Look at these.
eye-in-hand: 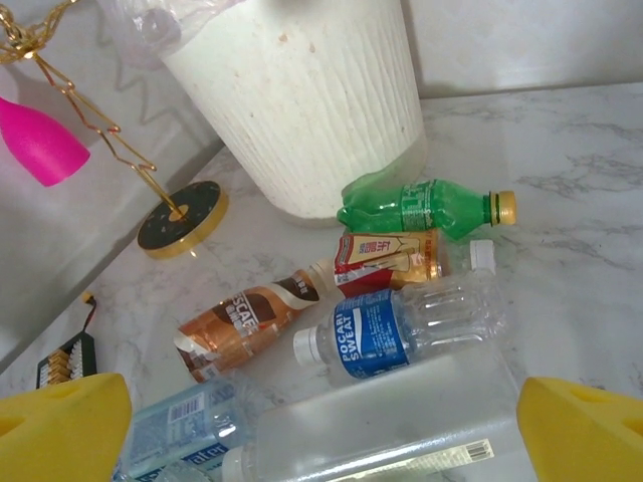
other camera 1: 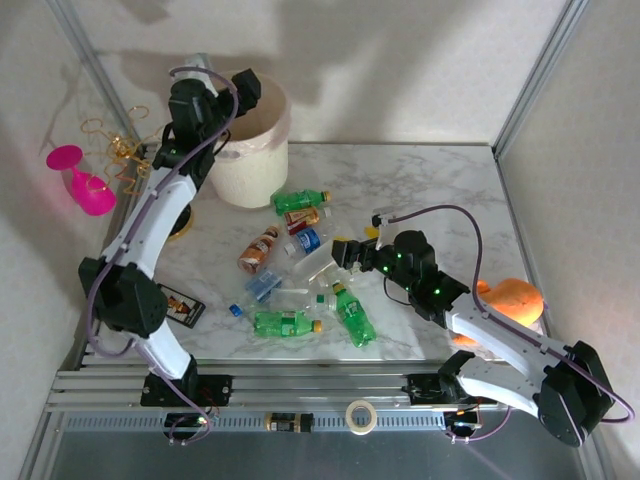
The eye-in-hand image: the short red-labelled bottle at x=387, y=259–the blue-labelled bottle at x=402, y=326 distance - 2.7 in
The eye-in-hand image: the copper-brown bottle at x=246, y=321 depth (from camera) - 13.9 in
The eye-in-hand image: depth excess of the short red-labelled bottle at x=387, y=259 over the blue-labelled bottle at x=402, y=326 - 2.0 in
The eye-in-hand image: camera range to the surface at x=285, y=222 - 20.4 in
